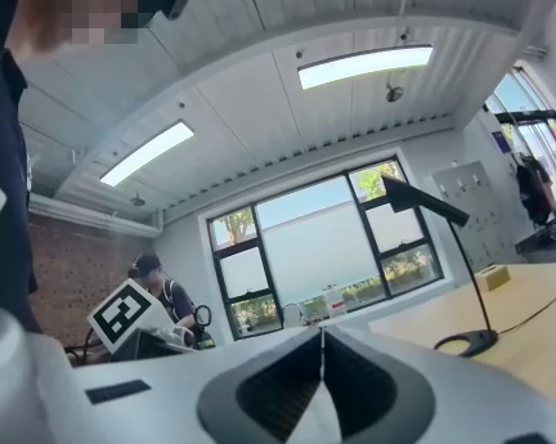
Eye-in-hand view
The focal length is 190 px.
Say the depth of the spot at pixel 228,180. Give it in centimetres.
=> 322
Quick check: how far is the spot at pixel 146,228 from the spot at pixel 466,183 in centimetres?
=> 488
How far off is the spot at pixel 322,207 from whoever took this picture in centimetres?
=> 305
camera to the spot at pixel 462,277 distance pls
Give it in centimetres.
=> 169
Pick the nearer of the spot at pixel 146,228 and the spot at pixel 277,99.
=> spot at pixel 277,99
